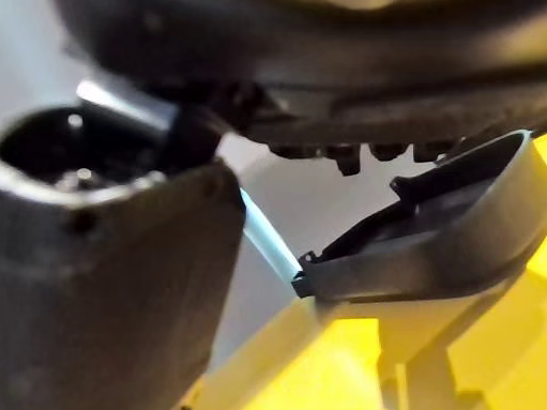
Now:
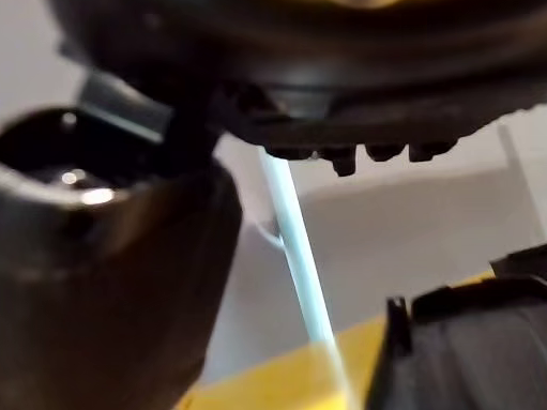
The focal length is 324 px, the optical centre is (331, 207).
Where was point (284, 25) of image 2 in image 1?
on the gripper
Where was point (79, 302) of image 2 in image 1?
on the gripper
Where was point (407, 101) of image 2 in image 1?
on the gripper
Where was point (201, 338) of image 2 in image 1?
on the gripper
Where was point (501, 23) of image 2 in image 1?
on the gripper
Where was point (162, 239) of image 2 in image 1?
on the gripper
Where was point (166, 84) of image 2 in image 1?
on the gripper
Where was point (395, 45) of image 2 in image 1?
on the gripper
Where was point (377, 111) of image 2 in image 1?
on the gripper
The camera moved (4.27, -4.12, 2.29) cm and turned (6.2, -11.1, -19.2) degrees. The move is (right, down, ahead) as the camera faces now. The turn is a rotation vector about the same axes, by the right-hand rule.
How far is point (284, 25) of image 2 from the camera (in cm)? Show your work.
In image 1: it moves with the camera, so can't triangulate
Depth by eye ≈ 4.9 cm
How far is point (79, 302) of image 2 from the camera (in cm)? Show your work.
In image 1: it moves with the camera, so can't triangulate
Depth by eye ≈ 5.2 cm
